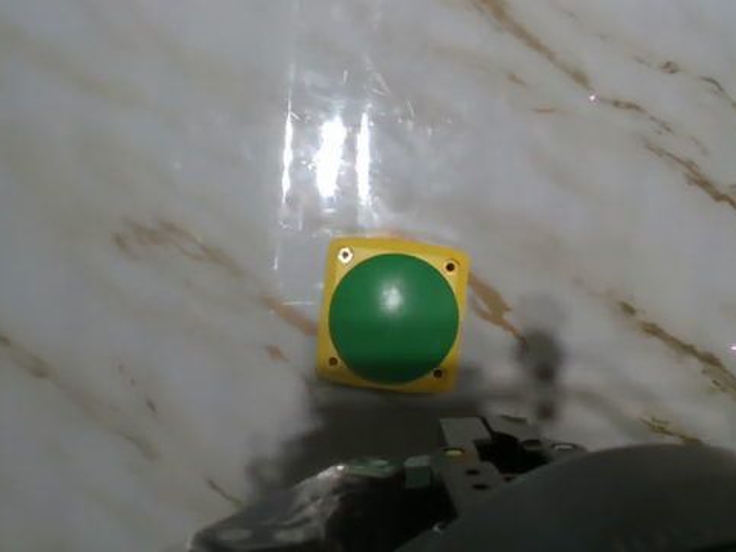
Question: In three-dimensional space, how far apart are point 473,103 and point 151,417? I need it in centimeters. Number only.
Answer: 26.0

Question: camera distance: point 419,262 less than point 19,356?
Answer: yes

Question: Is point 370,275 less than 50 centimeters away from where the picture was taken?
Answer: yes

Question: How far does point 151,417 lie from the point of view of this shot? I need it in centimeters. Number only.
Answer: 40.0

Question: Guess how far point 137,184 is from the lens. I need it in centimeters. Number only.
Answer: 39.5

